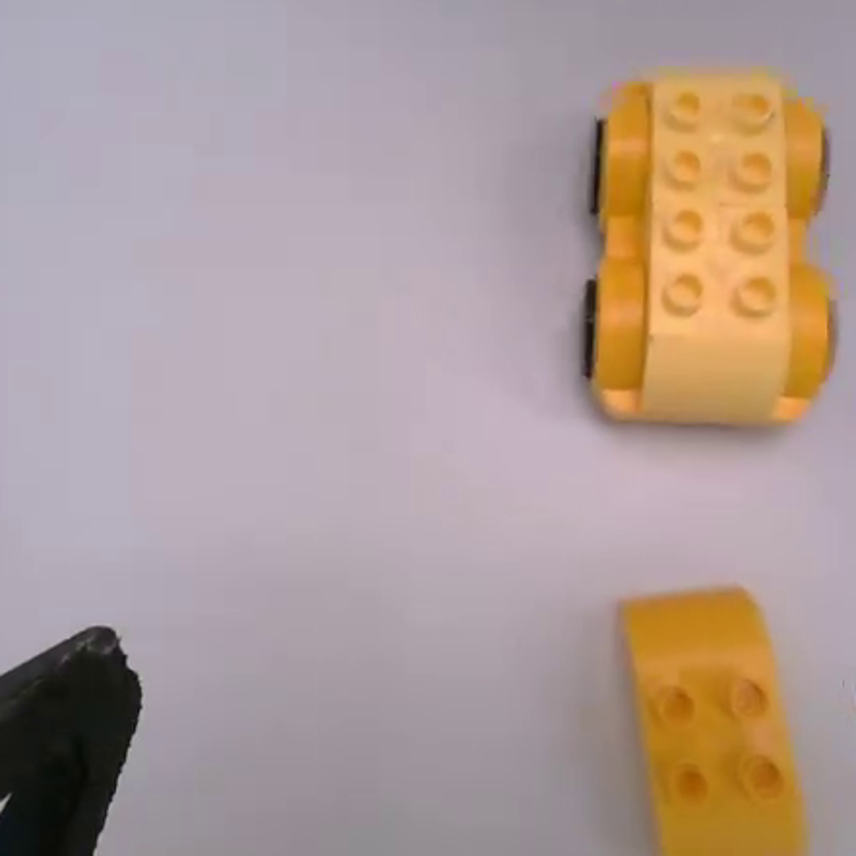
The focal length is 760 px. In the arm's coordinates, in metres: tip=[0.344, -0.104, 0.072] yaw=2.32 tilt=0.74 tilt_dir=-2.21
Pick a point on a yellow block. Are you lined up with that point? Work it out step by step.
Yellow block: pixel (725, 783)
Where the gripper would land if lowered straight down: (560, 639)
Gap right in the image ~ 0.037 m
Gap up in the image ~ -0.029 m
Image right, in the arm's axes = (cos(yaw), sin(yaw)) = (cos(2.32), sin(2.32)) = (-0.681, 0.732)
Image up, in the arm's axes = (-sin(yaw), cos(yaw)) = (-0.732, -0.681)
Move = gap right * image right + gap up * image up = 0.037 * (-0.681, 0.732) + (-0.029) * (-0.732, -0.681) = (-0.004, 0.047) m
New position = tip + move = (0.344, -0.104) + (-0.004, 0.047) = (0.340, -0.057) m
Distance to move = sqrt((-0.004)**2 + 0.047**2) = 0.047 m
Lined up (within 0.02 m)? 0.047 >= 0.02, so no
